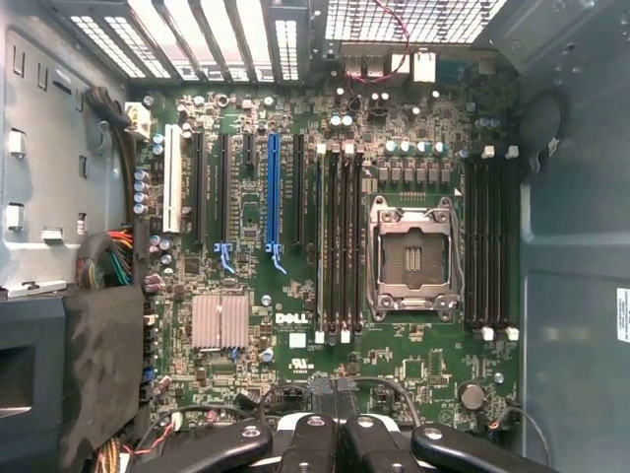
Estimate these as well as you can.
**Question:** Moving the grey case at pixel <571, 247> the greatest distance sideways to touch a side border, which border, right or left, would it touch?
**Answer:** Left

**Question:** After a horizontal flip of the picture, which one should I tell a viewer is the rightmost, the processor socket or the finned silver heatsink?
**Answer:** The finned silver heatsink

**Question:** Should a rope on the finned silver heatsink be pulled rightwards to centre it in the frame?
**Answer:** Yes

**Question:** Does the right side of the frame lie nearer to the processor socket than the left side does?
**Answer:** Yes

